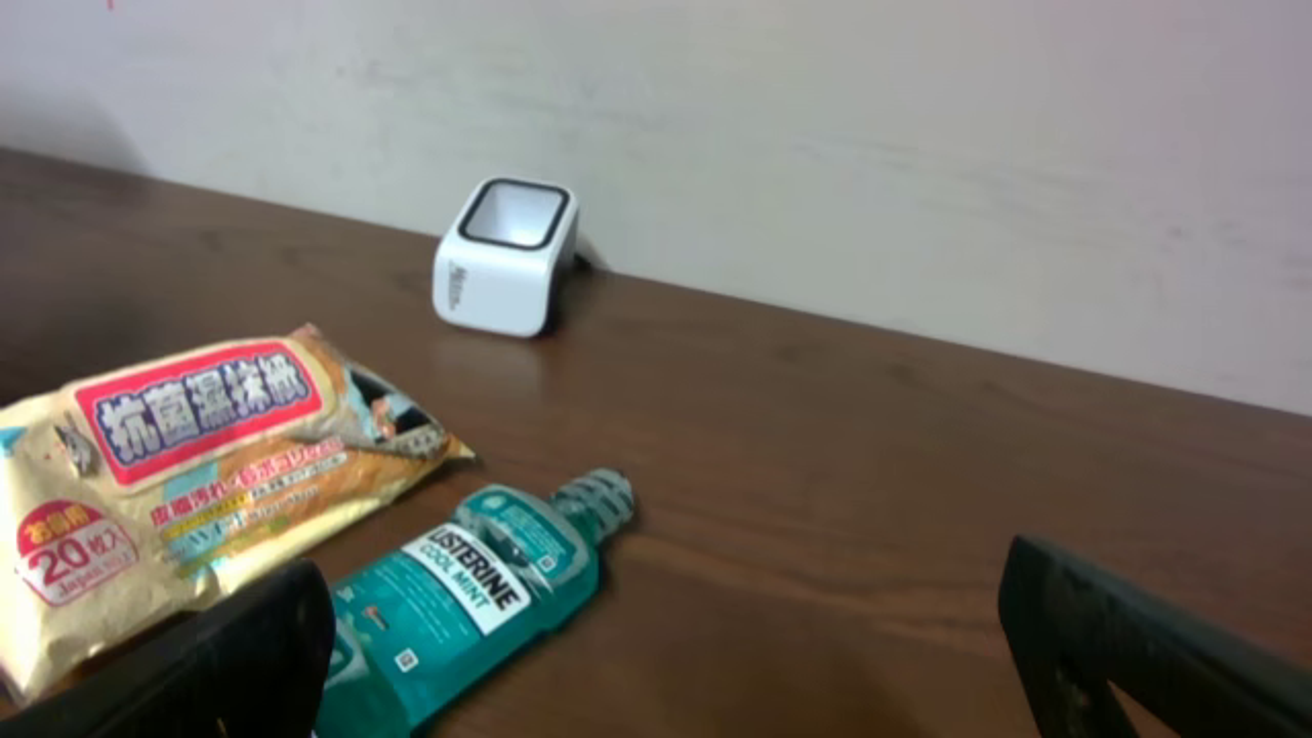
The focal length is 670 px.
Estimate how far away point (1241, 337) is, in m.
0.533
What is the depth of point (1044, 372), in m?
0.559
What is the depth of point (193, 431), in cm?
26.7
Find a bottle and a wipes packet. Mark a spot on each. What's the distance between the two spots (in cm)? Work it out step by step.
Bottle: pixel (488, 581), depth ≈ 25.3 cm
Wipes packet: pixel (208, 458), depth ≈ 27.0 cm
Difference across the image ≈ 12.7 cm
Depth difference = 27.0 − 25.3 = 1.7 cm
Straight-line distance = √(difference across the image² + depth difference²) = √(12.7² + 1.7²) = 12.8 cm
